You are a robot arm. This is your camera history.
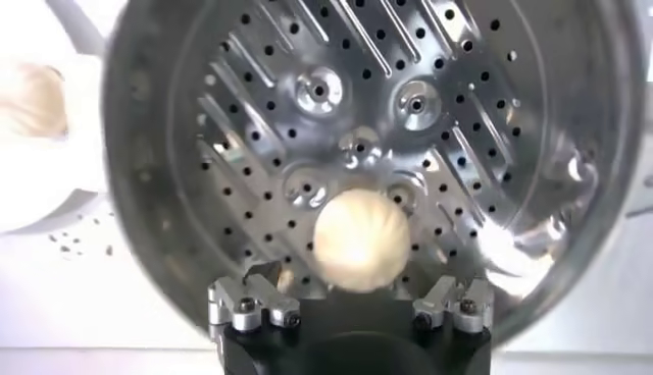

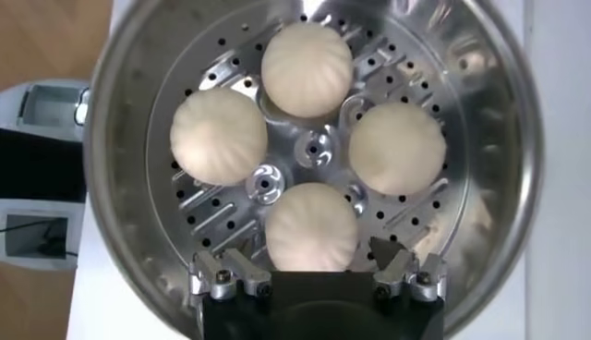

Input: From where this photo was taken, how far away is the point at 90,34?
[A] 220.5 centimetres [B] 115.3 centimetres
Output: B
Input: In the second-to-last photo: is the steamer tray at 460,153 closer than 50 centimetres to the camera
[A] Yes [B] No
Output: A
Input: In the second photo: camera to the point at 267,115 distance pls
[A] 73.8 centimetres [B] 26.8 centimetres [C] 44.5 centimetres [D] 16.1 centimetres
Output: B
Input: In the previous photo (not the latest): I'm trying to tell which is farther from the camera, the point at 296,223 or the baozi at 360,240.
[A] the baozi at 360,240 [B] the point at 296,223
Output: B
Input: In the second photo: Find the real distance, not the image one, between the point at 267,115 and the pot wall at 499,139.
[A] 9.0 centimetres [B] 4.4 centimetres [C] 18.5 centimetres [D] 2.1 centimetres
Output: C
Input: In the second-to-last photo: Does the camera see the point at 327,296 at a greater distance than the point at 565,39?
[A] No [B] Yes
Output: B
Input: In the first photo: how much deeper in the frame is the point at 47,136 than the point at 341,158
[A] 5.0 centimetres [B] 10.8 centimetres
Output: B
